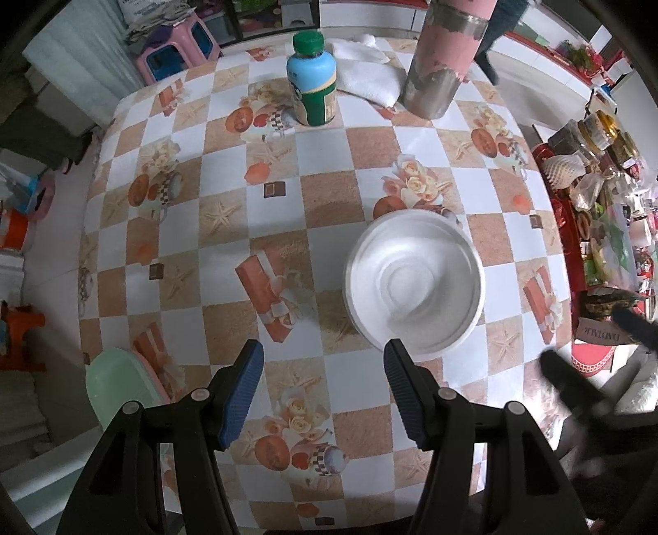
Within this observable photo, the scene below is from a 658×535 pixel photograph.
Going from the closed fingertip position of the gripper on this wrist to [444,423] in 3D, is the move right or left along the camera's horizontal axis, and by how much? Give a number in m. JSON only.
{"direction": "right", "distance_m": 0.038}

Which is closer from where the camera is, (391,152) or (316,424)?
(316,424)

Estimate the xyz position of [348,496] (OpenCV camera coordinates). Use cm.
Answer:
(3.1, 26.6, 22.7)

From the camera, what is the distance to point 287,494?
0.229 metres

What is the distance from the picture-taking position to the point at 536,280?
0.245 meters

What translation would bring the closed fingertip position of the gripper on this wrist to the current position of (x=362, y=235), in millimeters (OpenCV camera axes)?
(33, -73, 78)

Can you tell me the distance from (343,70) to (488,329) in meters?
0.382

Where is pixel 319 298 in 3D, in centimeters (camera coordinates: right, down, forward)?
(-0.4, 1.8, 25.6)

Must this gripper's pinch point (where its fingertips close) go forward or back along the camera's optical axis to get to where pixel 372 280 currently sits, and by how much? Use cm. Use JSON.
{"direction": "forward", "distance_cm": 11.3}

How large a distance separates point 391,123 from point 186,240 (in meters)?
0.297

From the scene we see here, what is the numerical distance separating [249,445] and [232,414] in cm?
22.6

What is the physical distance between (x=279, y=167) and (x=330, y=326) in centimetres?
19.0

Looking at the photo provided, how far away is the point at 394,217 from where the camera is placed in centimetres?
20.9

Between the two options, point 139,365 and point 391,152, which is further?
point 391,152

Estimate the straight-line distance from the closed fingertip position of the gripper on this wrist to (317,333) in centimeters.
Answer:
12.3

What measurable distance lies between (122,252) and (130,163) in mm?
150

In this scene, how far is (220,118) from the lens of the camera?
0.935ft

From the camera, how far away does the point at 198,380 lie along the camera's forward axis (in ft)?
0.814

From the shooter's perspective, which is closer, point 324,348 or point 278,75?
point 324,348

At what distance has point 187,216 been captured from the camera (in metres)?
0.269

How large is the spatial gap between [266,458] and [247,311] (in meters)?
0.175

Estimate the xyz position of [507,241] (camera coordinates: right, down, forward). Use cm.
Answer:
(23.2, -5.0, 25.5)

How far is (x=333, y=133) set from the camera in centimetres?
27.7

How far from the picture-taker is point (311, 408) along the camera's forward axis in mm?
243

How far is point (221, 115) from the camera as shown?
0.937 ft
